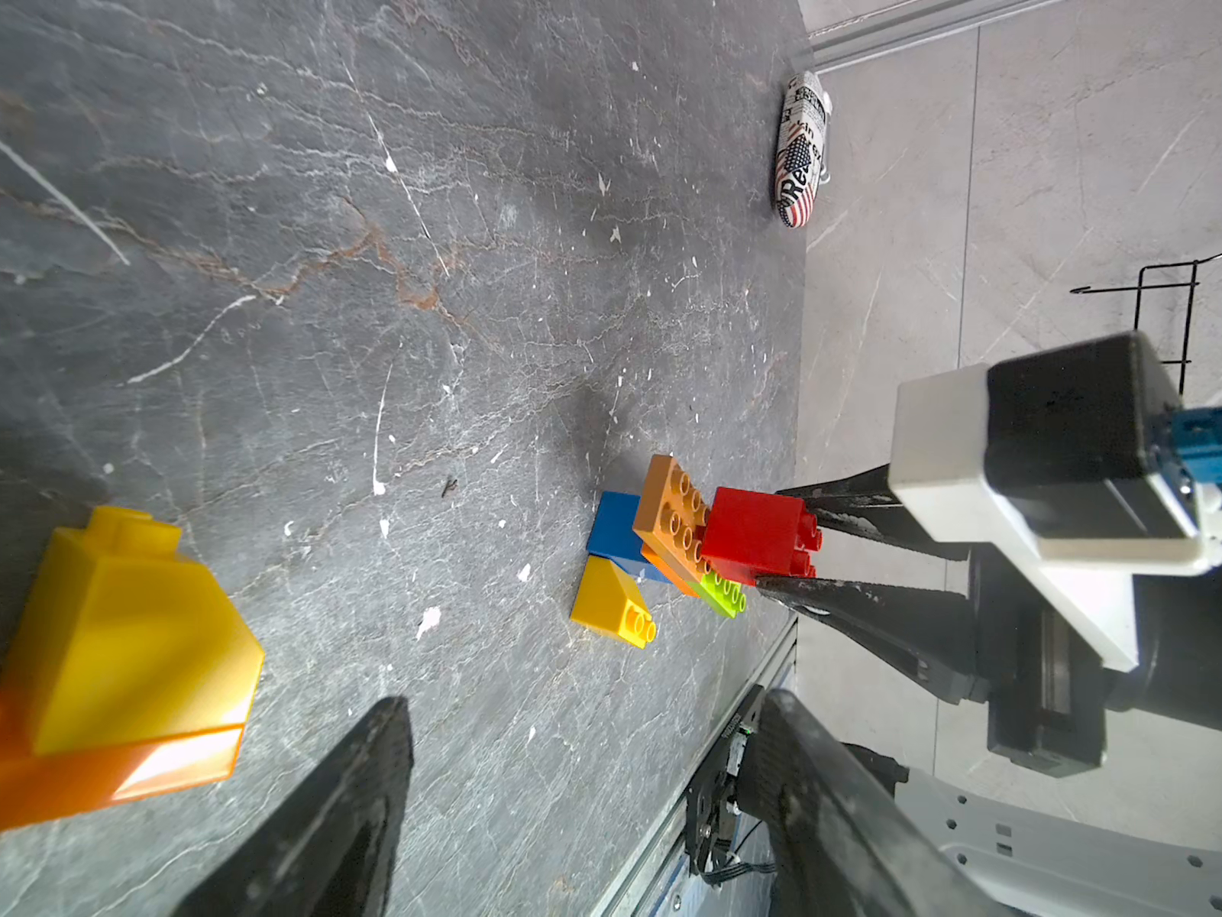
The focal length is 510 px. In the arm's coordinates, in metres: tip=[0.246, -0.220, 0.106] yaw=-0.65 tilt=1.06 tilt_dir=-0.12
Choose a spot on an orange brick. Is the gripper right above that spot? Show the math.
Orange brick: pixel (11, 769)
Where the gripper would land: (313, 628)
Offset right in the picture ≈ -0.061 m
Offset up in the picture ≈ 0.005 m (measured in the arm's xy plane; from this camera angle, the point appears below the landing spot)
Picture right, in the arm's axes = (cos(yaw), sin(yaw)) = (cos(-0.65), sin(-0.65)) = (0.796, -0.605)
Picture up, in the arm's axes = (-sin(yaw), cos(yaw)) = (0.605, 0.796)
Move = offset right · picture right + offset up · picture up = -0.061 · (0.796, -0.605) + 0.005 · (0.605, 0.796) = (-0.046, 0.041) m
Goal = tip + move = (0.246, -0.220) + (-0.046, 0.041) = (0.200, -0.179) m
Distance to move = √((-0.046)² + 0.041²) = 0.062 m
Lined up (within 0.02 m)? 0.062 ≥ 0.02, so no
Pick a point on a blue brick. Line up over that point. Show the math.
Blue brick: pixel (615, 523)
Where the gripper would land: (313, 628)
Offset right in the picture ≈ 0.150 m
Offset up in the picture ≈ 0.007 m
Picture right, in the arm's axes = (cos(yaw), sin(yaw)) = (cos(-0.65), sin(-0.65)) = (0.796, -0.605)
Picture up, in the arm's axes = (-sin(yaw), cos(yaw)) = (0.605, 0.796)
Move = offset right · picture right + offset up · picture up = 0.150 · (0.796, -0.605) + 0.007 · (0.605, 0.796) = (0.124, -0.085) m
Goal = tip + move = (0.246, -0.220) + (0.124, -0.085) = (0.370, -0.305) m
Distance to move = √(0.124² + (-0.085)²) = 0.150 m
Lined up to begin with (within 0.02 m)? 0.150 ≥ 0.02, so no
